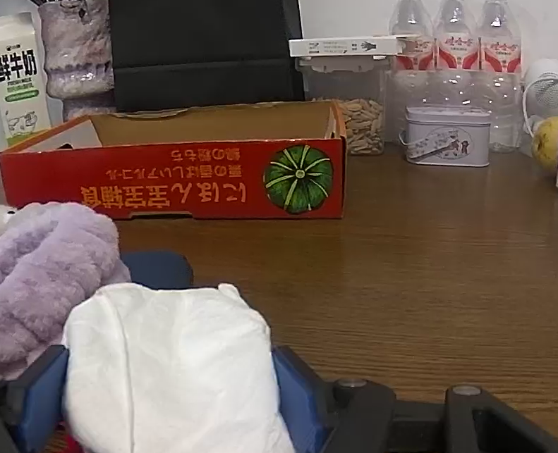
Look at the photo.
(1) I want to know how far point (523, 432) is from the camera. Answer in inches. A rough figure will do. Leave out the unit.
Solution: 3
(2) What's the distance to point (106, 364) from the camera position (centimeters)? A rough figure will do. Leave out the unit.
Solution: 12
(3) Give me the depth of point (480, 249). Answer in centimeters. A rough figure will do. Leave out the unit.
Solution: 39
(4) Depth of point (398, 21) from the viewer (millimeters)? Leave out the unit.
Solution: 676
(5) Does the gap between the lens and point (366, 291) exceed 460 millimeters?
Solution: no
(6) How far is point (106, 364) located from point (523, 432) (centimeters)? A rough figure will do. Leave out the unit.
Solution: 9
